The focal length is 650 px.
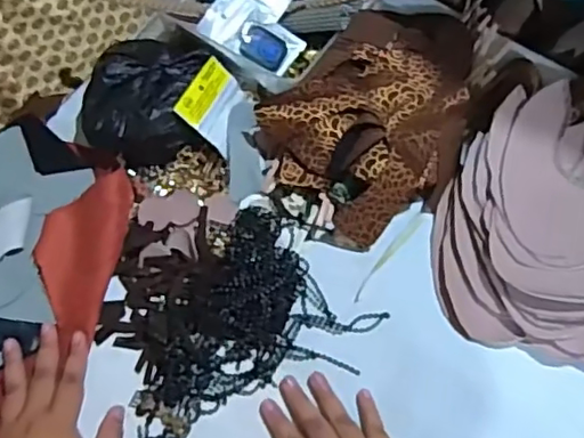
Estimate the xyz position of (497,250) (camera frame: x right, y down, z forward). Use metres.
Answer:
(0.192, 0.027, 0.629)

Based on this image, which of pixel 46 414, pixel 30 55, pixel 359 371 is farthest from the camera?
pixel 30 55

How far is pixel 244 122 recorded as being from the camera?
66.4 centimetres

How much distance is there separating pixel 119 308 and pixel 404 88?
353mm

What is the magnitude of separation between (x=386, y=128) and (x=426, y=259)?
13.9 cm

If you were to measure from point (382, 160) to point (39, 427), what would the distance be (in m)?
0.381

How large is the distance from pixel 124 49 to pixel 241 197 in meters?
0.199

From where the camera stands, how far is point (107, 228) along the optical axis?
61.3 cm

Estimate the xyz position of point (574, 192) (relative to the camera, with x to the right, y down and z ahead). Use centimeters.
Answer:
(26.9, -2.8, 63.7)

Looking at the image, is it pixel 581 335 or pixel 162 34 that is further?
pixel 162 34

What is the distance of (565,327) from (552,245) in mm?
73

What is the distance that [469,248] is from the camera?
2.120 ft

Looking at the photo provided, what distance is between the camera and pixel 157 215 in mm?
645

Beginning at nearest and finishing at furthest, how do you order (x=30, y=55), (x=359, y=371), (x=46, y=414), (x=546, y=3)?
(x=46, y=414)
(x=359, y=371)
(x=30, y=55)
(x=546, y=3)

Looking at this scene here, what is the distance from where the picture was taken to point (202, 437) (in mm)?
595

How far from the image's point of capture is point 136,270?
0.638 metres

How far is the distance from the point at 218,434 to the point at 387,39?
0.412 meters

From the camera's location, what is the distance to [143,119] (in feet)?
2.030

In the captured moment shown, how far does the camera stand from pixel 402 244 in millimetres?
669

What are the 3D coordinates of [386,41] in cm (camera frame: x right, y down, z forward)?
(9.7, -18.4, 65.9)

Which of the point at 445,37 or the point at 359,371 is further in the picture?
the point at 445,37

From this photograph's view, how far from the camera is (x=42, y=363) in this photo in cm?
59.4
